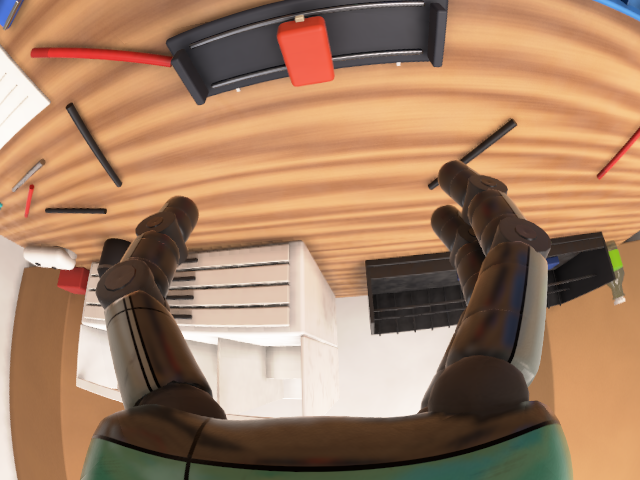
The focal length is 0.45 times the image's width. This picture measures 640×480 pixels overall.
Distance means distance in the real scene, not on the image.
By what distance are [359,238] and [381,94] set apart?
33.4 centimetres

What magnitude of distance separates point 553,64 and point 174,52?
349 mm

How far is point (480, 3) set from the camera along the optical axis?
5.87 inches

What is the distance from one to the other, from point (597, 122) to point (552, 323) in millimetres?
856

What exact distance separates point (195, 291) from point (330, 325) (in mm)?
397

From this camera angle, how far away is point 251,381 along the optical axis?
2.056 feet

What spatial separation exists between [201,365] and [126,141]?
0.600 m

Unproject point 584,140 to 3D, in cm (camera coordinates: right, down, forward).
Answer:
(37.1, -14.0, 27.0)

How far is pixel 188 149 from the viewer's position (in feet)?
1.003

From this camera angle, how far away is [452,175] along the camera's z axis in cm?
10.9

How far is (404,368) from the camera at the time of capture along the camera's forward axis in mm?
1201

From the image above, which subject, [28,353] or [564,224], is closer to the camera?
[564,224]

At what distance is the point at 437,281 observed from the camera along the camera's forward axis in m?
0.812

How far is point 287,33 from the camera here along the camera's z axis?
5.94 inches

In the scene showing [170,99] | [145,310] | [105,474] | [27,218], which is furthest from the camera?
[27,218]

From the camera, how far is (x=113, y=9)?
0.444 ft

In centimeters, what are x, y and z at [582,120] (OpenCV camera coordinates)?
(33.4, -15.2, 23.9)

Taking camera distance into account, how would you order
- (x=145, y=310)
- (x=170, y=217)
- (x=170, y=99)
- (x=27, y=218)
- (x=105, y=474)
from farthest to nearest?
(x=27, y=218), (x=170, y=99), (x=170, y=217), (x=145, y=310), (x=105, y=474)

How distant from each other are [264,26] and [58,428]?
1.203 meters

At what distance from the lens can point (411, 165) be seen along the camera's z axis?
350 millimetres

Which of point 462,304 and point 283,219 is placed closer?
point 283,219

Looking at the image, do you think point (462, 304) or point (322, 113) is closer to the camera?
point (322, 113)

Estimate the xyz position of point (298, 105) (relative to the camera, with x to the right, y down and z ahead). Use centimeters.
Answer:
(-2.1, -13.1, 26.1)
